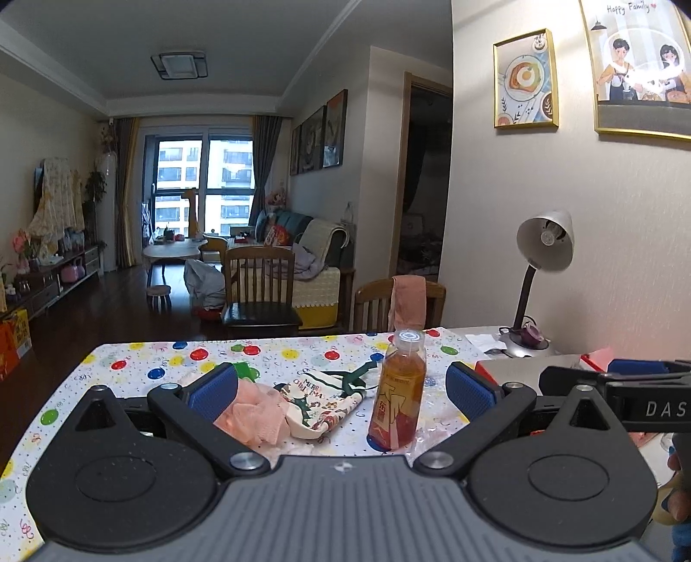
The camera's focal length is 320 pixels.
For the log: distance between the pink ruffled cloth located at [254, 415] and the table located at [129, 359]? A rough figure will do. Reply in plain English.
About 42cm apart.
For the log: distance between the surface at [397, 307] and the surface at [344, 190]? A rough figure will do. Reply in plain English.
About 147cm apart.
For the log: distance between the surface at [96, 131] and the surface at [196, 201]? A rough figure will do. Reply in plain English.
About 200cm apart.
For the log: distance between the surface at [401, 153] and the surface at [252, 30]? A rough figure will do. Reply in plain English.
About 168cm apart.
From the camera, how far is the table located at [129, 359]? A rough figure will do. Reply in plain English.
60cm from the camera.
Looking at this photo, would you say the surface at [252, 30] is nearer to the camera than the pink ruffled cloth located at [254, 415]?
nope
